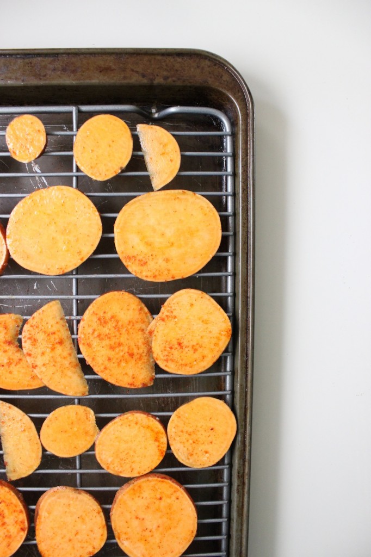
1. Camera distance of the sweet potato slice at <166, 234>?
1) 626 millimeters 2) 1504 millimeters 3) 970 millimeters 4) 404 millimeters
4)
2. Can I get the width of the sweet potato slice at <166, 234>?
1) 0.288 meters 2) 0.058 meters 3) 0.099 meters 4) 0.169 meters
2)
